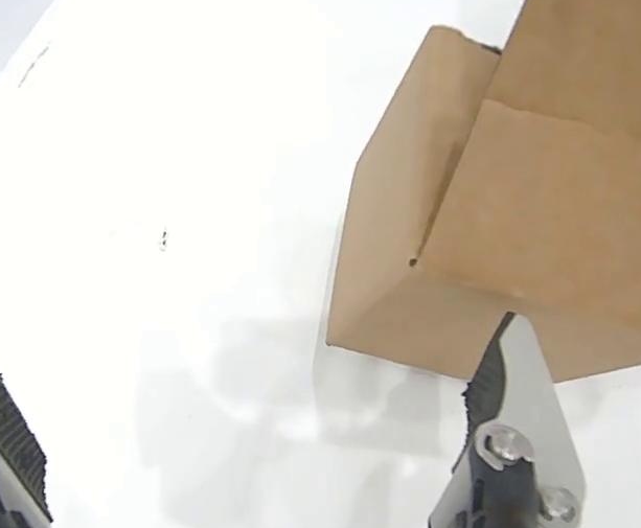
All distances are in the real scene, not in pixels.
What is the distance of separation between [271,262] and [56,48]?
0.194m

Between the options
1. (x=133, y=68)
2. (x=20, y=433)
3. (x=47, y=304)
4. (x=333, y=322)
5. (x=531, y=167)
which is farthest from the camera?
(x=133, y=68)

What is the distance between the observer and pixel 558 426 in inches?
3.71

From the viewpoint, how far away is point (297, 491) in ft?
0.635

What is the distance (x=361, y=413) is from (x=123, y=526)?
0.354 ft

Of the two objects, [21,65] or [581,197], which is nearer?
[581,197]

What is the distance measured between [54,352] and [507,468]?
0.203 m

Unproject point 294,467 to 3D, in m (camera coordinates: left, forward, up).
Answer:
(0.010, 0.197, -0.082)

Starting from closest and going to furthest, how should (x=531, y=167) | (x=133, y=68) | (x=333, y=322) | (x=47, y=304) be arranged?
1. (x=531, y=167)
2. (x=333, y=322)
3. (x=47, y=304)
4. (x=133, y=68)

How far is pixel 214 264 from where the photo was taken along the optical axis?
23.2 cm

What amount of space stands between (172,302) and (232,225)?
0.155 ft

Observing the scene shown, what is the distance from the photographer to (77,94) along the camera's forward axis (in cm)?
27.4

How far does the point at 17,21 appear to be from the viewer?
123.5 centimetres

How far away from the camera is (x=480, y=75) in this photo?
14.2cm

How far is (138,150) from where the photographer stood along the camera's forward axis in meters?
0.258

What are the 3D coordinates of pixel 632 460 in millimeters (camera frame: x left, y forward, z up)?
(-120, 197, -75)

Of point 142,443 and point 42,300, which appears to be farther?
point 42,300

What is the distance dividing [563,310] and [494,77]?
0.203 feet

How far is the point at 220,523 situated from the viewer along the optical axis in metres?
0.189

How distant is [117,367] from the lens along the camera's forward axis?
0.214 m

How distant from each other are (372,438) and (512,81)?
0.139 meters

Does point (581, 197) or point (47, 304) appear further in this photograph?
point (47, 304)

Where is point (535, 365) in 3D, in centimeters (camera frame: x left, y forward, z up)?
(-4.3, 10.5, -2.1)
